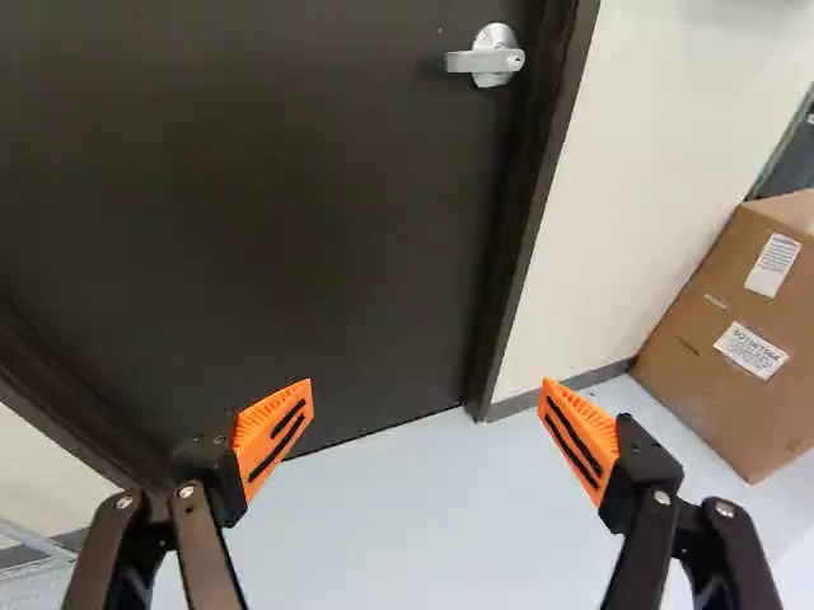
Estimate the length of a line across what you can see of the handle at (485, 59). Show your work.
Actual span: about 7.8 cm
Endpoints: (473, 42), (503, 84)
Span in the image = sqrt((503 - 473)^2 + (84 - 42)^2) = 52 px
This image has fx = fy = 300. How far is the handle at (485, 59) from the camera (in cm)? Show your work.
Depth = focal length * actual span / span in the image = 300 * 7.8 / 52 = 45.0 cm
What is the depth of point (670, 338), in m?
1.051
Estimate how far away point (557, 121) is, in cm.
49.1
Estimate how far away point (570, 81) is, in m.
0.458
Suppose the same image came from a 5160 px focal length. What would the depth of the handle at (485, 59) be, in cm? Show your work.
Depth = focal length * actual span / span in the image = 5160 * 7.8 / 52 = 774.0 cm
